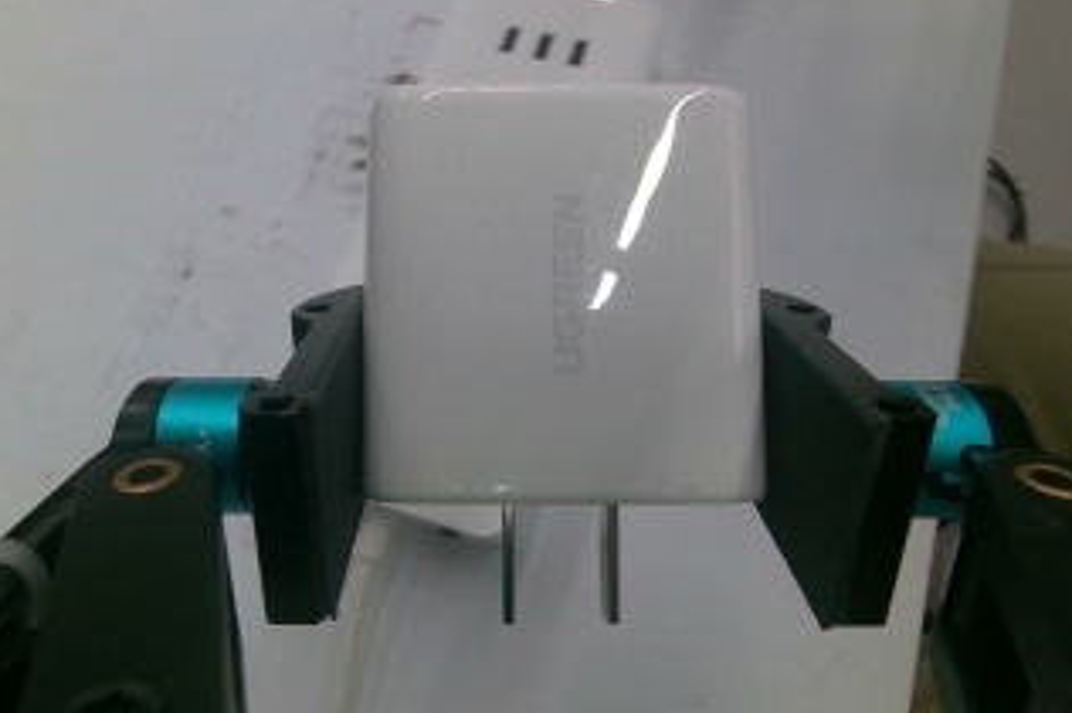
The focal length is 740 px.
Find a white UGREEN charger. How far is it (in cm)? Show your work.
Location: (561, 290)
Opposite edges: (564, 86), (564, 500)
Size in the image = 500 − 86 = 414 px
Real size ≈ 5.2 cm
Distance = focal length × real size / size in the image = 740 × 5.2 / 414 = 9.3 cm
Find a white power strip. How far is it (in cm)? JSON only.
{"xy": [527, 35], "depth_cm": 29.3}
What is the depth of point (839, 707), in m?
0.227
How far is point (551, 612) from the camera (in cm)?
24.5
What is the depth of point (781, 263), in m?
0.279
